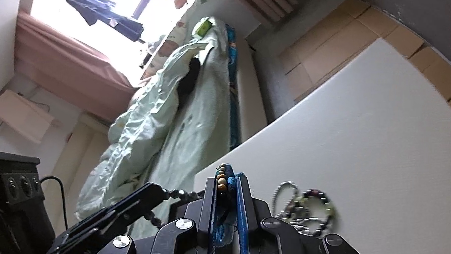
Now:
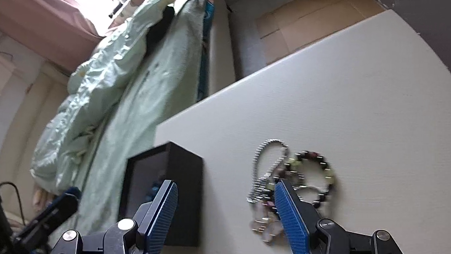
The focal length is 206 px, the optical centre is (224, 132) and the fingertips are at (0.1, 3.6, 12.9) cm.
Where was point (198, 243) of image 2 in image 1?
out of view
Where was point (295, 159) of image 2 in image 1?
[303, 197]
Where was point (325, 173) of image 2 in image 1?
[325, 206]
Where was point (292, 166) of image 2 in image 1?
[301, 203]
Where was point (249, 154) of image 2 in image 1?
[268, 196]
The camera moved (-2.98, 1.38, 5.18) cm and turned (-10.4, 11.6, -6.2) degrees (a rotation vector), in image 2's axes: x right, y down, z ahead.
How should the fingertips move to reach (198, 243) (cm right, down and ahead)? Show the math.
Match in image 1: out of view, so can't triangulate
Depth ≈ 20.9 cm
Right of the camera ≈ -2.9 cm
Down from the camera ≈ 12.6 cm
Offset = (right, down, depth) − fingertips = (-2.9, 12.6, 20.9) − (0.1, 3.6, 12.9) = (-3.0, 9.0, 8.0) cm
Between the fingers? no
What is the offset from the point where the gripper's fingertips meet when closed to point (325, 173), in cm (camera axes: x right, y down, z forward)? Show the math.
Match in image 1: (325, 206)
Lens distortion: too large to triangulate
Depth ≈ 16.1 cm
Right of the camera ≈ 8.7 cm
Down from the camera ≈ 3.5 cm
Offset = (right, down, depth) − fingertips = (8.7, 3.5, 16.1) − (0.1, 3.6, 12.9) = (8.6, -0.1, 3.2) cm
Between the fingers? no
